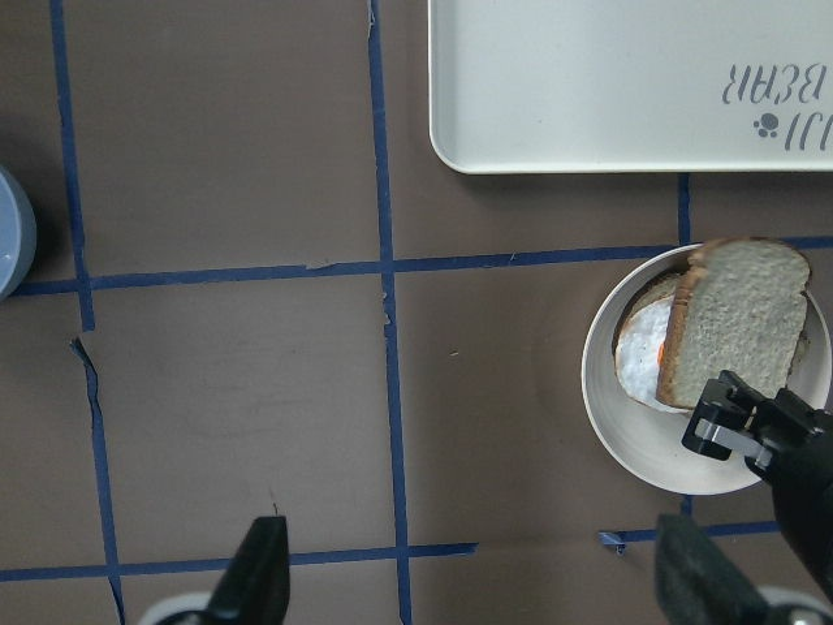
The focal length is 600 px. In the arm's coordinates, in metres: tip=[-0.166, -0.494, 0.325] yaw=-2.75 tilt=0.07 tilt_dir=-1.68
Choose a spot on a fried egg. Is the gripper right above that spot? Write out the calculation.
Fried egg: at (641, 344)
Where the gripper would land: (424, 365)
Error right in the image ≈ 0.168 m
Error up in the image ≈ 0.016 m
Image right, in the arm's axes = (cos(yaw), sin(yaw)) = (cos(-2.75), sin(-2.75)) = (-0.924, -0.382)
Image up, in the arm's axes = (-sin(yaw), cos(yaw)) = (0.382, -0.924)
Move = error right * image right + error up * image up = 0.168 * (-0.924, -0.382) + 0.016 * (0.382, -0.924) = (-0.149, -0.079) m
New position = tip + move = (-0.166, -0.494) + (-0.149, -0.079) = (-0.315, -0.573) m
Distance to move = sqrt((-0.149)^2 + (-0.079)^2) = 0.169 m
Lined up (within 0.02 m)? 0.169 >= 0.02, so no
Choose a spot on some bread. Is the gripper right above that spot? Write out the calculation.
Bread: at (738, 309)
Where the gripper would land: (424, 365)
Error right in the image ≈ 0.233 m
Error up in the image ≈ 0.043 m
Image right, in the arm's axes = (cos(yaw), sin(yaw)) = (cos(-2.75), sin(-2.75)) = (-0.924, -0.382)
Image up, in the arm's axes = (-sin(yaw), cos(yaw)) = (0.382, -0.924)
Move = error right * image right + error up * image up = 0.233 * (-0.924, -0.382) + 0.043 * (0.382, -0.924) = (-0.199, -0.129) m
New position = tip + move = (-0.166, -0.494) + (-0.199, -0.129) = (-0.365, -0.623) m
Distance to move = sqrt((-0.199)^2 + (-0.129)^2) = 0.237 m
Lined up (within 0.02 m)? 0.237 >= 0.02, so no
